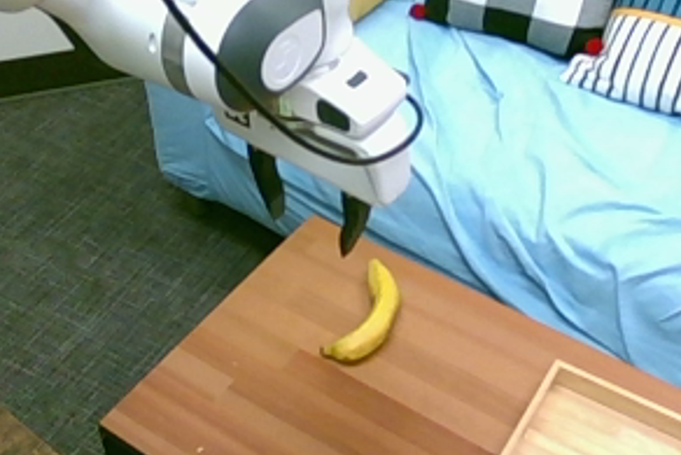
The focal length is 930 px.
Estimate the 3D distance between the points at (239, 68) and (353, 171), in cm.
19.3
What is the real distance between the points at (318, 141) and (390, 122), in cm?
7.3
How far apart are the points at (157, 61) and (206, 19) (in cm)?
5.8
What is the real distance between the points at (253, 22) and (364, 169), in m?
0.200
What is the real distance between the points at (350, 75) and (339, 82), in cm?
1.2
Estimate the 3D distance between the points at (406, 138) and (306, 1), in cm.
17.3
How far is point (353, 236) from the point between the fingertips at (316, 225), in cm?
5.2
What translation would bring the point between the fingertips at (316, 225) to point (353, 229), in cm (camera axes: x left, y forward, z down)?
-3.4, -4.8, 0.7
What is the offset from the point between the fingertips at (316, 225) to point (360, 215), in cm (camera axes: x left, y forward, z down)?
-4.0, -5.4, -0.5
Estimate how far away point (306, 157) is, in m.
0.830
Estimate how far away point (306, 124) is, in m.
0.806
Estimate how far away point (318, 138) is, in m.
0.803
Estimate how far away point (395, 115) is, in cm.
76.4
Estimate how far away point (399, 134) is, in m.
0.769
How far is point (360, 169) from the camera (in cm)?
79.0
